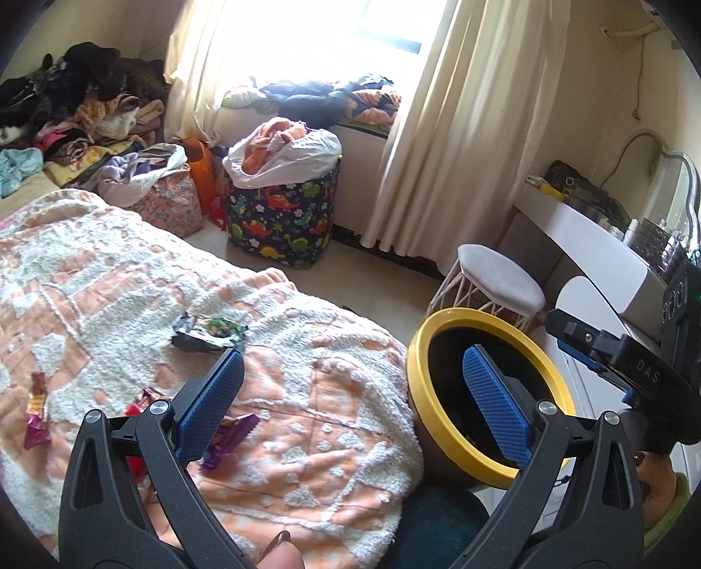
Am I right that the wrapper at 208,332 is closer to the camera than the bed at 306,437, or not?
No
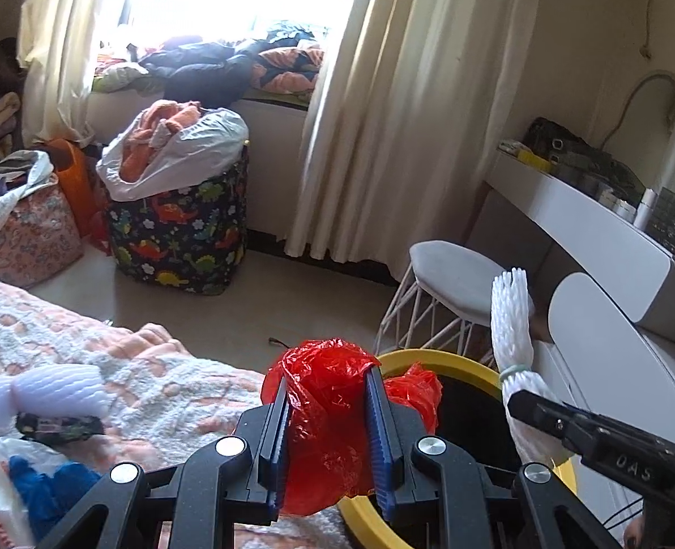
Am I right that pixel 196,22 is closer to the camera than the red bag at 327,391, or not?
No
